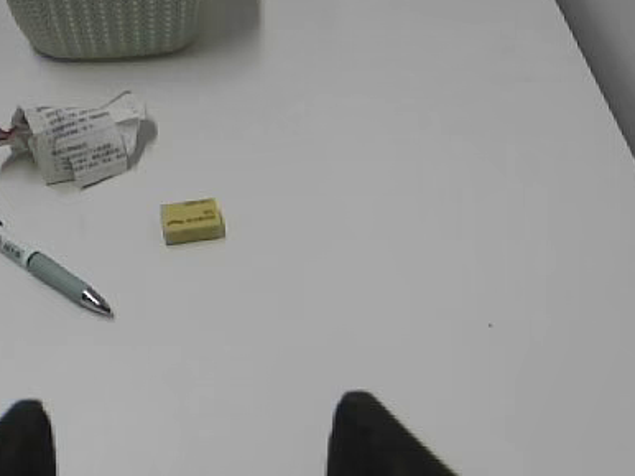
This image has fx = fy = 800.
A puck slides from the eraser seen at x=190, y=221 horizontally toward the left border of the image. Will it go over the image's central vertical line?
no
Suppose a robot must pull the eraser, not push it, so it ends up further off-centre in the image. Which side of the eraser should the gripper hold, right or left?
left
